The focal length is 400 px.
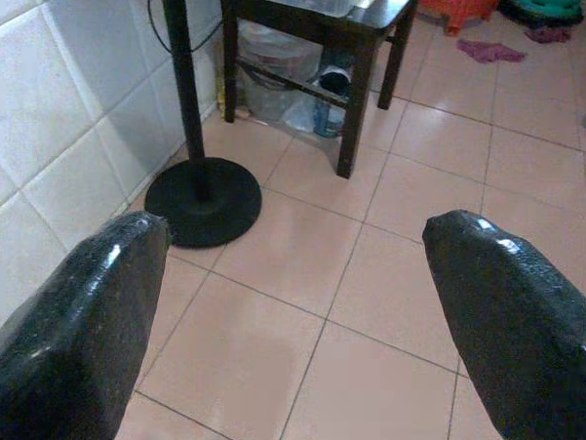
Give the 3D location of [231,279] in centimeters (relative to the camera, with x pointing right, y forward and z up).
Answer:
(-13.4, 86.0, -12.8)

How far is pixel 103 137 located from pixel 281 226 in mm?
426

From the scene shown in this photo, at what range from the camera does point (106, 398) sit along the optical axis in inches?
2.69

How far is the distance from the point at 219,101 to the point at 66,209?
21.31 inches

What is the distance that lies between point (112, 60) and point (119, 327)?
797 millimetres

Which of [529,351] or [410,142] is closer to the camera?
[529,351]

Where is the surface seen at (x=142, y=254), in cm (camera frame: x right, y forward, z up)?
(-3.1, 8.2, -0.7)

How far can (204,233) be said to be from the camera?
89.5 centimetres

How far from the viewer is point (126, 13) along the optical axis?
0.723 m

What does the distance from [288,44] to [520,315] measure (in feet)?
3.106

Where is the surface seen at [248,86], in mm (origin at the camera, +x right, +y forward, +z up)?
(-121, 1054, 359)

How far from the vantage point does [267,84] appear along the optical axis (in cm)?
102.4

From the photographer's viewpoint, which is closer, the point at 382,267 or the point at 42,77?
the point at 42,77

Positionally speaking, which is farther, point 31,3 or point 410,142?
point 410,142

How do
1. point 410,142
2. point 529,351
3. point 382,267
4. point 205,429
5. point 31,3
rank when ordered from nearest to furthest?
1. point 529,351
2. point 31,3
3. point 205,429
4. point 382,267
5. point 410,142

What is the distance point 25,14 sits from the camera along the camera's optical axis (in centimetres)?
55.8

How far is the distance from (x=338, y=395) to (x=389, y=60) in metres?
0.861

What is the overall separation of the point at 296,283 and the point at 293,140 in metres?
0.435

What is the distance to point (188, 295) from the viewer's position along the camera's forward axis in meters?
0.836

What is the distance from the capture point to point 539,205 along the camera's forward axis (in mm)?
1011

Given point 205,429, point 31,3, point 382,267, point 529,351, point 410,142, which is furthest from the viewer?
point 410,142

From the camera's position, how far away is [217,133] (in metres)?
1.111

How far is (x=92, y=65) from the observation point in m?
0.697
